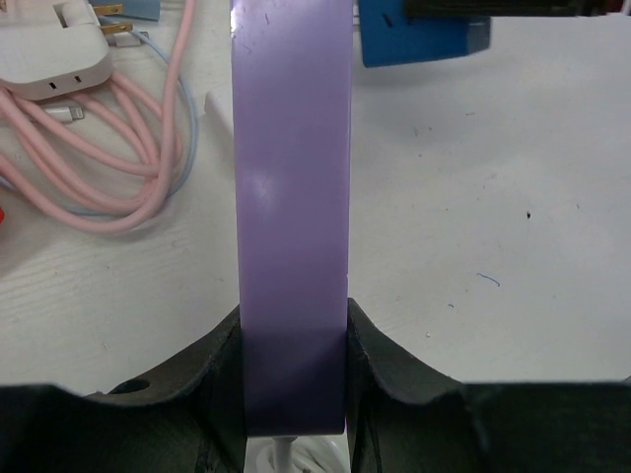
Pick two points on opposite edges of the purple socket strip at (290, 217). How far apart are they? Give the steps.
True size: about 2.9 cm
Edge pixels: (238, 217), (347, 217)
Apparent size = 347 - 238 = 109 px
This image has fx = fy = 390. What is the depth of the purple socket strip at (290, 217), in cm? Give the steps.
Depth = focal length * true size / apparent size = 390 * 2.9 / 109 = 10.4 cm
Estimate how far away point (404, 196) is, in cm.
29.7
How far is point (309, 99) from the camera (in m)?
0.098
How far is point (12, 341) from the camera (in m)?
0.199
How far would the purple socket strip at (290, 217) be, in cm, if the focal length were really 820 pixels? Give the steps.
Depth = focal length * true size / apparent size = 820 * 2.9 / 109 = 21.8 cm
